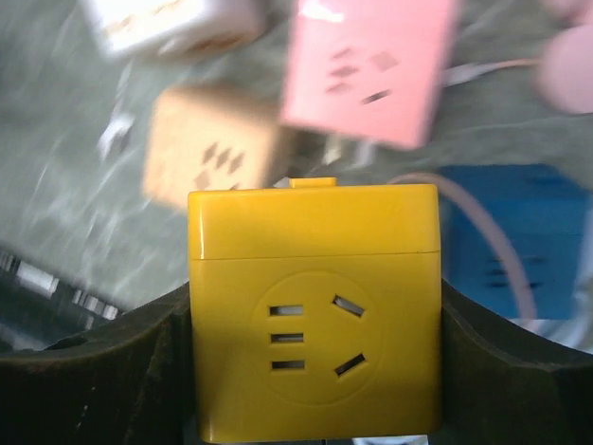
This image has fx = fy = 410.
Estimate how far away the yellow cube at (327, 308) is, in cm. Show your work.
Real size ~ 5.7 cm
Endpoints: (192, 313), (440, 304)
Apparent size = sqrt((440 - 192)**2 + (313 - 304)**2) = 248 px
Depth = focal length * real size / apparent size = 410 * 5.7 / 248 = 9.4 cm
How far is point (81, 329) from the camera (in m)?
0.31
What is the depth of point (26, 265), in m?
0.30
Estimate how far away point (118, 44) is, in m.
0.17
